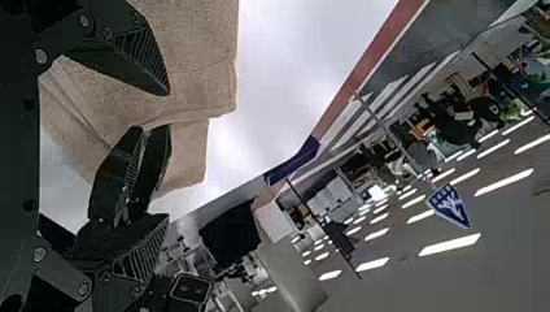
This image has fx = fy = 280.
### dist the surface at (87,98) to the towel at (200,72)?
0.4 feet.

### The surface at (87,98) and the towel at (200,72): which is further from the camera?
The towel at (200,72).

### How far is it from the surface at (376,55) over to the surface at (83,79)?
10.7 feet.

### Determine whether the surface at (528,194) or the surface at (83,79) is closer to the camera.
The surface at (83,79).

